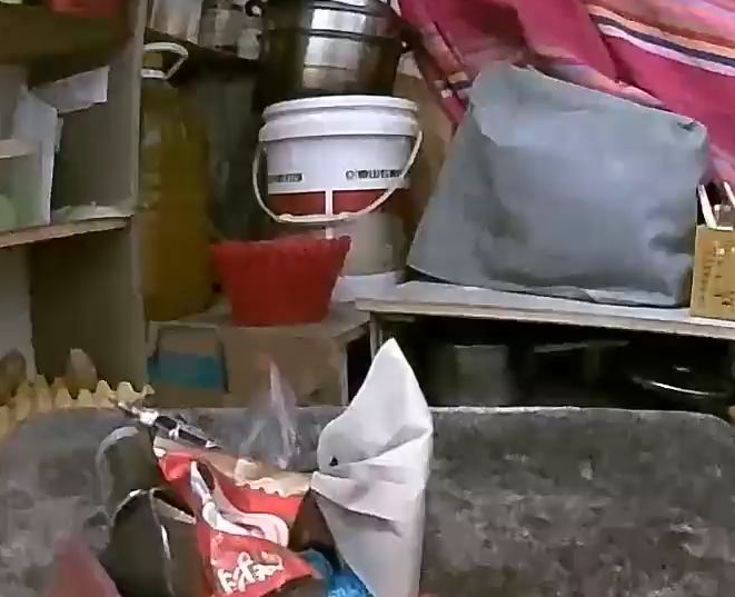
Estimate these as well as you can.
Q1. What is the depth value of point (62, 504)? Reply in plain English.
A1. I'd estimate 49.1 cm.

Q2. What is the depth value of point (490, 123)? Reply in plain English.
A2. I'd estimate 106.2 cm.

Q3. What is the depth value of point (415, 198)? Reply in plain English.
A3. I'd estimate 131.0 cm.

